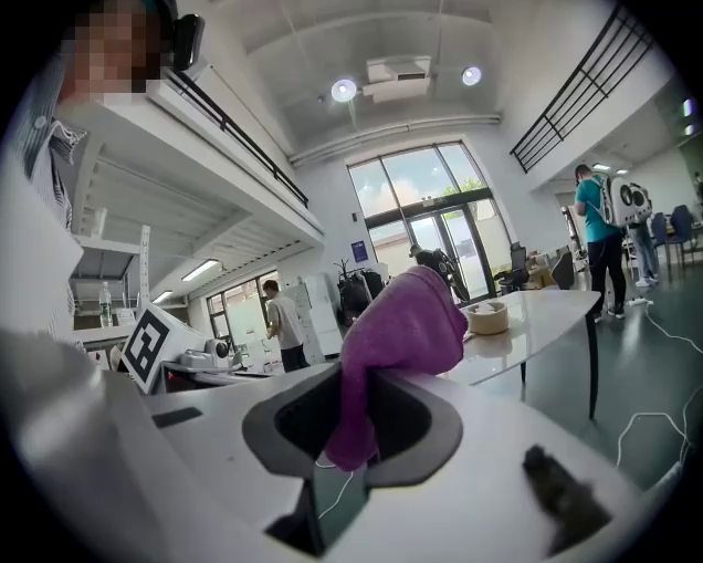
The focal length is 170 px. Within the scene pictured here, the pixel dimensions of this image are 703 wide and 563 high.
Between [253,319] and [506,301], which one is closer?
[506,301]

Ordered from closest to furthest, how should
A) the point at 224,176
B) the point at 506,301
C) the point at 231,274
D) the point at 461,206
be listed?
1. the point at 506,301
2. the point at 224,176
3. the point at 461,206
4. the point at 231,274

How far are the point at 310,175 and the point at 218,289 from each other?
4551 millimetres

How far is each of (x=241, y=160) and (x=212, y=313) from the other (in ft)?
18.088

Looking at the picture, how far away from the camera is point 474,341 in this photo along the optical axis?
21.98 inches

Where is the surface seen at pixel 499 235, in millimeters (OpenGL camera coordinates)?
(3850, 1220, -3404)

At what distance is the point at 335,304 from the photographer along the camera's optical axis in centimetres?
351.5

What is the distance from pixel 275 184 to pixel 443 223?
3.805m

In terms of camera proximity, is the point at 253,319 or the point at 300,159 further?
the point at 253,319

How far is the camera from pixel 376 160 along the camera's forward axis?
408.3cm

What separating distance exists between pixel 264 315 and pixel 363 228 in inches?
142.47

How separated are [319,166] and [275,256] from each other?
2778 millimetres

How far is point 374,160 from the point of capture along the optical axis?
409.2 centimetres

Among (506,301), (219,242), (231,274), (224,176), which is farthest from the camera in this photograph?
(231,274)

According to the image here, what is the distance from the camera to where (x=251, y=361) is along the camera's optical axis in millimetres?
3909

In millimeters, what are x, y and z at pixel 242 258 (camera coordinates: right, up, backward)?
(-2801, 594, -3858)

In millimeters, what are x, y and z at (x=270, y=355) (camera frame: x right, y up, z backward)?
(-2177, -1976, -4015)

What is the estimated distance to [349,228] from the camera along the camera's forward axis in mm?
3892

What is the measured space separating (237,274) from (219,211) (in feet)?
9.367

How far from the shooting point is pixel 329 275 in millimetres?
3908

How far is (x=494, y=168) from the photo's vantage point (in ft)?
10.338

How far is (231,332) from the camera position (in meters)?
4.637

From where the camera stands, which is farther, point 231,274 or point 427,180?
point 231,274
